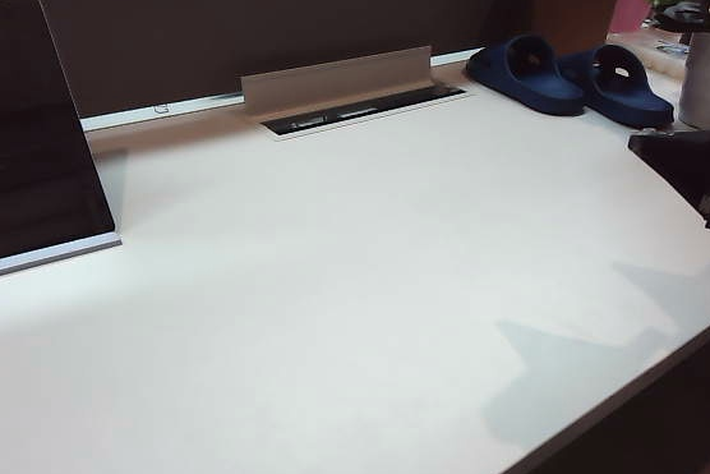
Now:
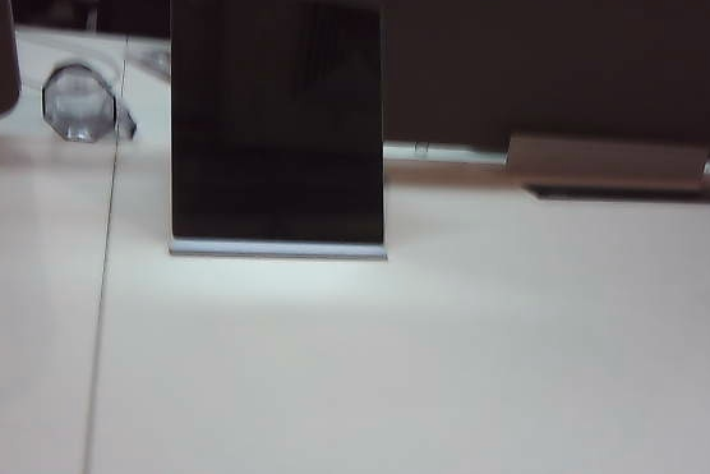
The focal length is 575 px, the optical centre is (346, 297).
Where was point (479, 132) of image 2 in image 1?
[209, 77]
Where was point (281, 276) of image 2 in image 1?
[4, 295]
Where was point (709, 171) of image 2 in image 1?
[435, 64]
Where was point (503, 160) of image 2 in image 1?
[241, 99]
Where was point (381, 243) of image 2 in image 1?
[109, 229]
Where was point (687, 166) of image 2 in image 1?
[415, 66]
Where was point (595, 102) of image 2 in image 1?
[312, 25]
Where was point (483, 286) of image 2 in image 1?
[213, 248]
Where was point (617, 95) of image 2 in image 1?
[329, 14]
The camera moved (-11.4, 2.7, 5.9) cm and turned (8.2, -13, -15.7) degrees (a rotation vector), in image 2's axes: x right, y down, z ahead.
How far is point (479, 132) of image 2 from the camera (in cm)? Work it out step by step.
Same point in image 1: (209, 77)
Lens distortion: small
Without the rotation = (209, 77) rotated by (-8.2, 13, 15.7) degrees = (393, 160)
Shift in x = 393 - 479 = -86 px
Pixels from centre = 393 - 346 = 47 px
Depth = (focal length · move right - pixels from centre · move ahead) / shift = (575 · (-11.4) - 47 · 5.9) / (-86) = (-6555 - 277.3) / (-86) = -6832.3 / (-86) = 79.4 cm
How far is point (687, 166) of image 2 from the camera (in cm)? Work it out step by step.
Same point in image 1: (415, 66)
Lens distortion: small
Without the rotation = (415, 66) rotated by (-8.2, 13, 15.7) degrees = (598, 190)
Shift in x = 598 - 687 = -89 px
Pixels from centre = 598 - 346 = 252 px
Depth = (focal length · move right - pixels from centre · move ahead) / shift = (575 · (-11.4) - 252 · 5.9) / (-89) = (-6555 - 1486.8) / (-89) = -8041.8 / (-89) = 90.4 cm
